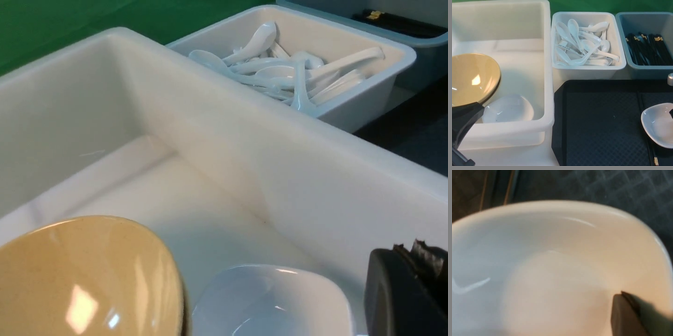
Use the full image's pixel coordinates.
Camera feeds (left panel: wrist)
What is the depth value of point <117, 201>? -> 0.531m
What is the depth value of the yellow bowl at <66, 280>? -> 0.375m
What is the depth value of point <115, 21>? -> 0.572m
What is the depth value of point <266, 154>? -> 0.362m
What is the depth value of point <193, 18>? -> 0.631m
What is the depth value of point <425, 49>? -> 0.486m
